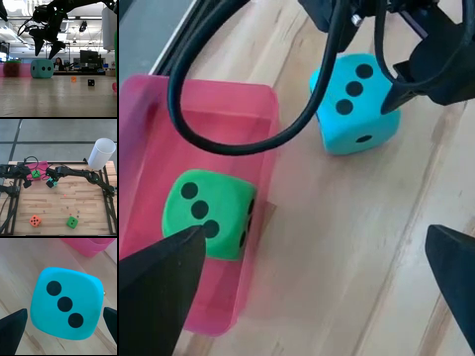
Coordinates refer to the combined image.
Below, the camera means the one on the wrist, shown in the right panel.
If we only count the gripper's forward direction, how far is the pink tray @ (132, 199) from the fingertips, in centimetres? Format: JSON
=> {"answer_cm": 27.3}
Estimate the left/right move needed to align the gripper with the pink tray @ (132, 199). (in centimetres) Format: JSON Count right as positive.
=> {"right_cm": -20.8}
